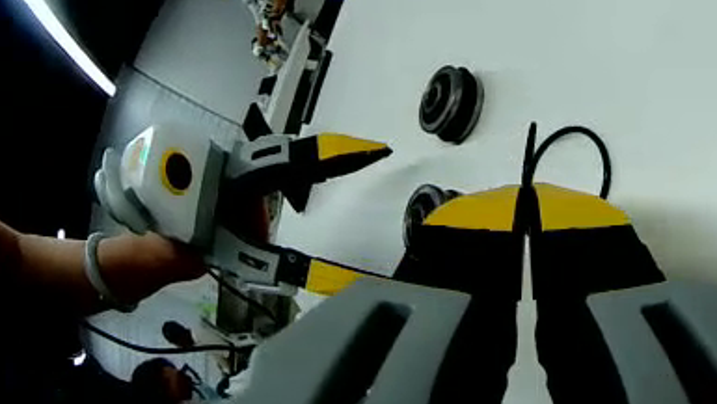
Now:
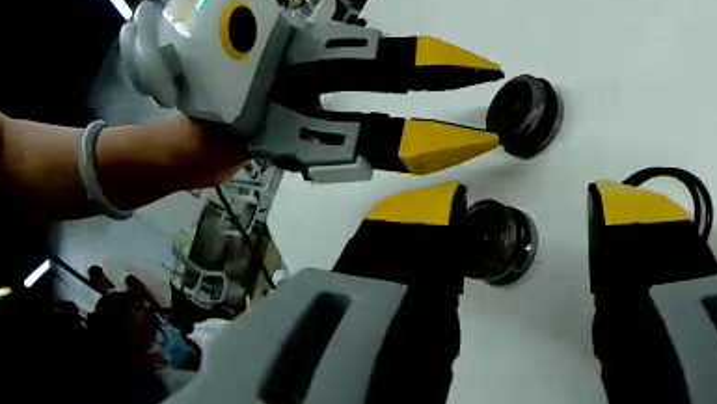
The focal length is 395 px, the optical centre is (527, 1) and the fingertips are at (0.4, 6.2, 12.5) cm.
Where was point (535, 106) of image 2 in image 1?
[453, 93]
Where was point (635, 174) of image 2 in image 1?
[546, 137]
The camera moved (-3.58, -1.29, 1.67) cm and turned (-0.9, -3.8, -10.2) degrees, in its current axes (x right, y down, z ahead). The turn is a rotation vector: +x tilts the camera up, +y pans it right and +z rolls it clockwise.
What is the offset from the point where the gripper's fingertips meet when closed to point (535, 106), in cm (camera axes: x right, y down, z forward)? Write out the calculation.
Same point in image 1: (453, 93)
Lens distortion: small
Corrected for the turn = (453, 93) rotated by (0.9, 3.8, 10.2) degrees = (466, 73)
Shift in x = 466 - 535 = -69 px
Pixels from centre = 466 - 527 = -61 px
Depth = (focal length × move right - pixels from centre × move ahead) / shift = (395 × (-3.58) - (-61) × 1.67) / (-69) = (-1414.1 - (-101.87)) / (-69) = -1312.23 / (-69) = 19.0 cm
Right of the camera ≈ 0.4 cm
Down from the camera ≈ 5.2 cm
Offset = (right, down, depth) - fingertips = (0.4, 5.2, 19.0) - (0.4, 6.2, 12.5) = (0.0, -1.0, 6.5) cm
Between the fingers? no
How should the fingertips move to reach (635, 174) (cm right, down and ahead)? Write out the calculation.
Same point in image 1: (546, 137)
Lens distortion: too large to triangulate
Estimated depth ≈ 14.5 cm
Right of the camera ≈ 4.4 cm
Down from the camera ≈ 7.0 cm
Offset = (right, down, depth) - fingertips = (4.4, 7.0, 14.5) - (0.4, 6.2, 12.5) = (4.0, 0.8, 2.0) cm
Between the fingers? no
